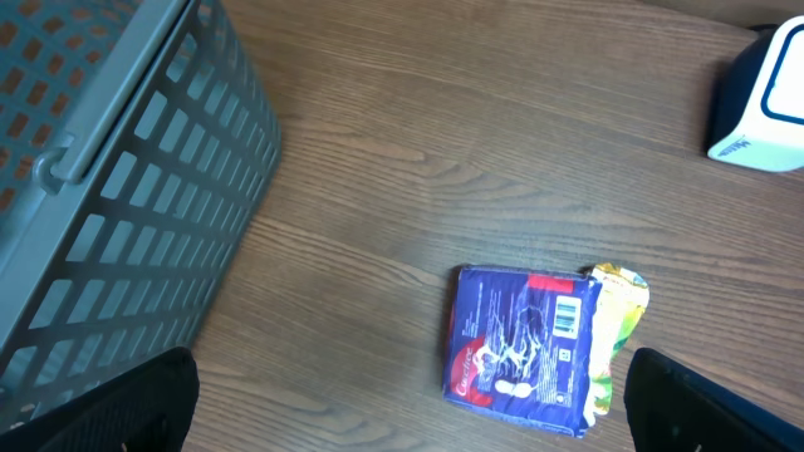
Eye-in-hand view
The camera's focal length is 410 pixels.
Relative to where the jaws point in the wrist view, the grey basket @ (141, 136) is 2.0 cm up.
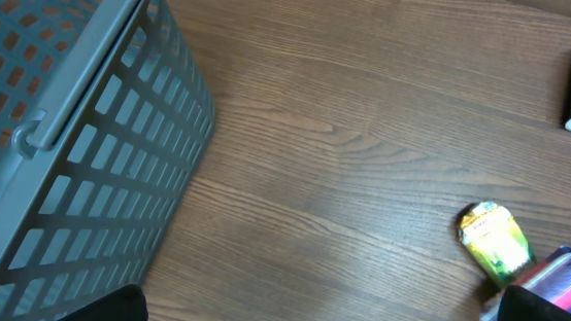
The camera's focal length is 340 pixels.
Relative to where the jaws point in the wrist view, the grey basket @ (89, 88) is 3.9 cm up.
